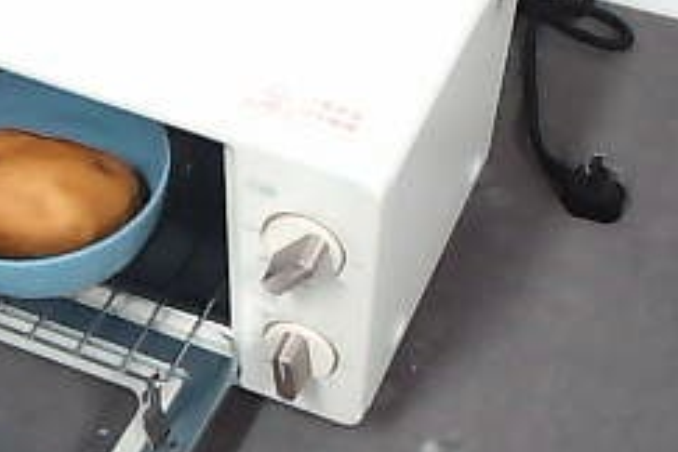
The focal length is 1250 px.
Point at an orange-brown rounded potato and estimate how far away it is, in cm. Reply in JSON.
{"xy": [9, 191], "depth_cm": 54.3}
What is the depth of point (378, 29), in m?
0.53
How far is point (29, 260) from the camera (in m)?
0.53
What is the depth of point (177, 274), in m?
0.65
